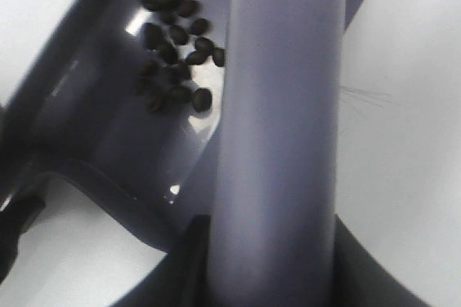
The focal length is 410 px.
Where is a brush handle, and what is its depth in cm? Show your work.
Location: (279, 104)
Endpoints: (220, 149), (334, 155)
Size in the image = √((334 − 220)² + (155 − 149)²) = 114 px
True size ≈ 2.7 cm
Depth = focal length × true size / size in the image = 410 × 2.7 / 114 = 9.7 cm
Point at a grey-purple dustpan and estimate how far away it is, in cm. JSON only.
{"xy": [122, 135], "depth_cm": 19.1}
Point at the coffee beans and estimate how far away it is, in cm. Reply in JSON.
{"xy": [171, 53], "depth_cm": 18.5}
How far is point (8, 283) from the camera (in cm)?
20.0
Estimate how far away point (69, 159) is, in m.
0.19
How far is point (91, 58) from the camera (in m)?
0.19
